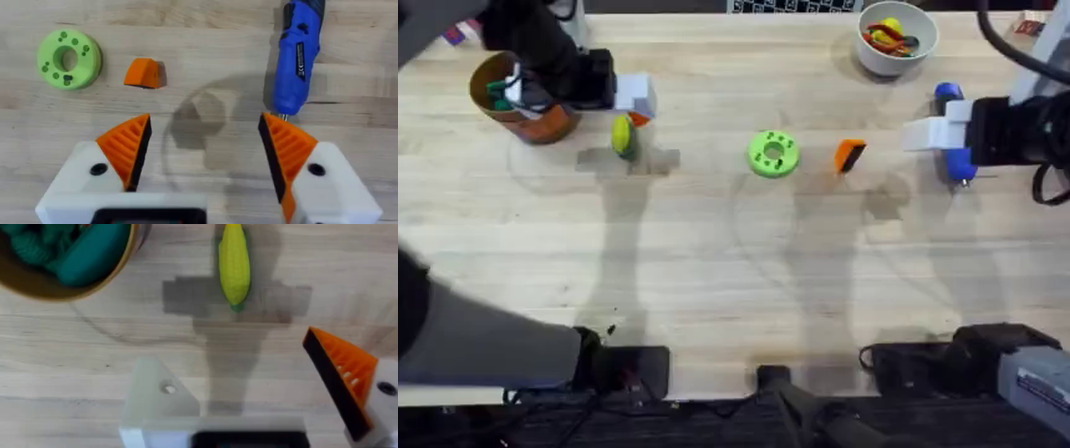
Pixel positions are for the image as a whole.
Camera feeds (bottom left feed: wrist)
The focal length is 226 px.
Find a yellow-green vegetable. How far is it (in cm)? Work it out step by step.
Pixel: (234, 264)
Endpoints: (219, 269), (250, 267)
Size in pixels = √((250 - 219)² + (269 - 267)²) = 31 px
Actual size ≈ 3.3 cm
Distance = focal length × actual size / size in pixels = 226 × 3.3 / 31 = 24.1 cm
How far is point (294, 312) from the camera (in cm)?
29.4
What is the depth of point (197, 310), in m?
0.293
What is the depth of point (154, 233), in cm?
26.3
